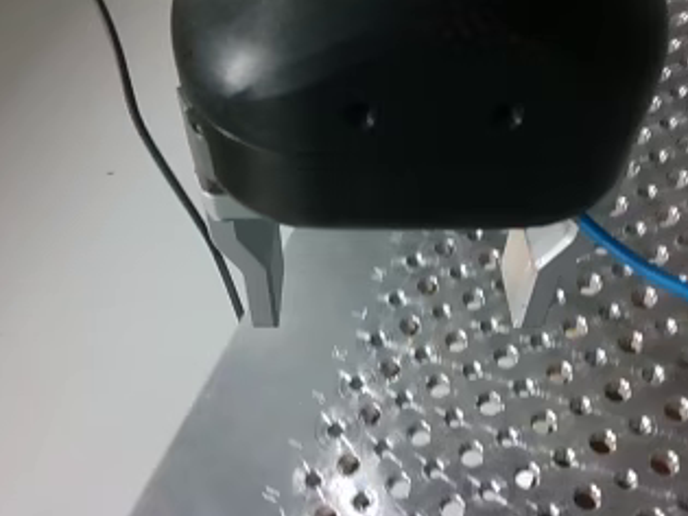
distance from the surface at 55,182 to the surface at 643,219, in cm? Answer: 139.6 cm
Relative to the camera, is the surface at 529,350 farther off than the surface at 55,182? Yes or no? Answer: No
I want to know how far the surface at 643,219 is from the camera. (Unit: cm) Answer: 27.2 cm
What's the as-the-crow-flies distance from the surface at 62,427 to the surface at 529,350, in cm? Answer: 103.1 cm
what depth is the surface at 538,372 at
(Unit: cm) Answer: 24.6 cm
